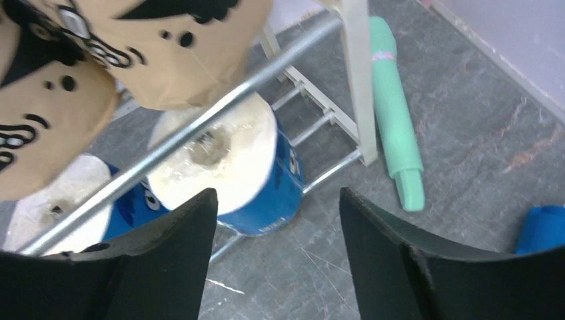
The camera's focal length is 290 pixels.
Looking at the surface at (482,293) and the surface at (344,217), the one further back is the surface at (344,217).
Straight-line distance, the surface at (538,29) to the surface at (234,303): 42 cm.
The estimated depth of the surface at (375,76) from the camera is 32 cm.
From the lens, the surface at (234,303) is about 29 cm away.
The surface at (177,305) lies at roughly 9 cm from the camera.
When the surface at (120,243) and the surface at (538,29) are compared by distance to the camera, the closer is the surface at (120,243).
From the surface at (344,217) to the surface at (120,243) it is 10 cm.
